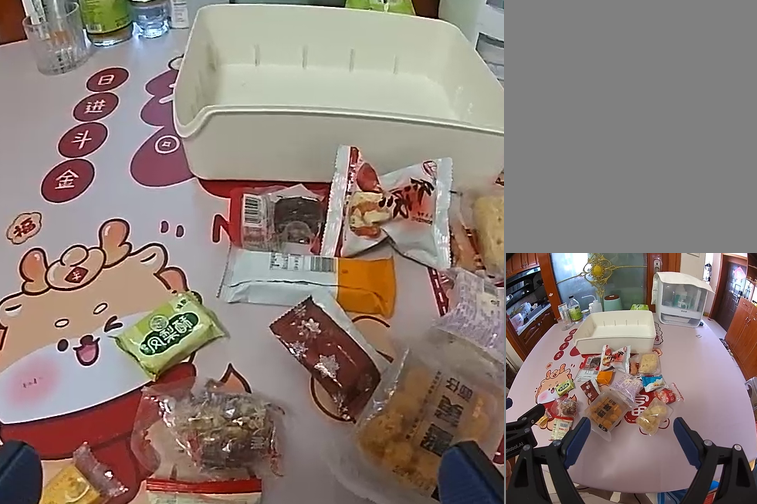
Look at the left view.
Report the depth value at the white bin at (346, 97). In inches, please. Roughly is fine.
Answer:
Looks like 20 in.
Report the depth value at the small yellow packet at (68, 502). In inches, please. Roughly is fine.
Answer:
Looks like 10 in.
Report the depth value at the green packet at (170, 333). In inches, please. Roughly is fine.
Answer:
Looks like 13 in.
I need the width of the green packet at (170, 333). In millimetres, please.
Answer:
My estimate is 43 mm.
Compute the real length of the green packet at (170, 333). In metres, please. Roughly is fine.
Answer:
0.06 m end to end.
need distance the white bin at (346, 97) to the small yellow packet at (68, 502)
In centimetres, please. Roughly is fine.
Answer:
49 cm or so.
